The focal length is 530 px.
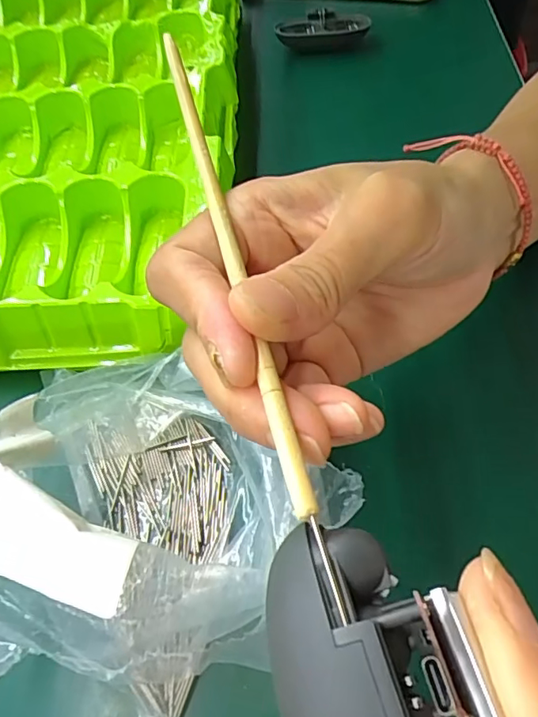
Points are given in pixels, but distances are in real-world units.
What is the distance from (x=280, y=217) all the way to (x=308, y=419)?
0.223 ft

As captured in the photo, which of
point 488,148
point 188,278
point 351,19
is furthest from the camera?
point 351,19

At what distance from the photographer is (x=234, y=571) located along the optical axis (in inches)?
6.19

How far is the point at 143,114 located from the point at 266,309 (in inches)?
9.04

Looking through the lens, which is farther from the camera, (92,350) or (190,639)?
(92,350)

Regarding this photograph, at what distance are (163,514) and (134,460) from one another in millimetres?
27

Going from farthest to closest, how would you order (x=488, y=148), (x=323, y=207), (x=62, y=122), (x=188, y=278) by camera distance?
(x=62, y=122) > (x=488, y=148) > (x=323, y=207) > (x=188, y=278)

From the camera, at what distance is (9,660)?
0.132 metres

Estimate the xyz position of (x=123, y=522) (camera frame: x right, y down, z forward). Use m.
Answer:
(-0.058, 0.065, 0.208)

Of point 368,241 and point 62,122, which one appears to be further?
point 62,122

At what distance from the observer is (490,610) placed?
4.01 inches

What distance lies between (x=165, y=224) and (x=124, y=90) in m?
0.093

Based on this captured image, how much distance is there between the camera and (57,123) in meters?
0.311

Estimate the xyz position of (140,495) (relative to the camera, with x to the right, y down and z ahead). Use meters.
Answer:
(-0.052, 0.055, 0.214)

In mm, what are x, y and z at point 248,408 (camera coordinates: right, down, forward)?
(-5, 12, 127)

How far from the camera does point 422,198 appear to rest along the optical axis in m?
0.141

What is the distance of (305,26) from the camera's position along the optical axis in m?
0.384

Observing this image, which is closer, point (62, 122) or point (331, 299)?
point (331, 299)

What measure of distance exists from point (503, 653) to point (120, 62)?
38.1 cm

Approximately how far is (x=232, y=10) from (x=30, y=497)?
37.8 cm

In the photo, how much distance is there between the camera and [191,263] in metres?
0.141

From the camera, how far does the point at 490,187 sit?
18.1 centimetres

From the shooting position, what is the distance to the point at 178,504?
211 mm
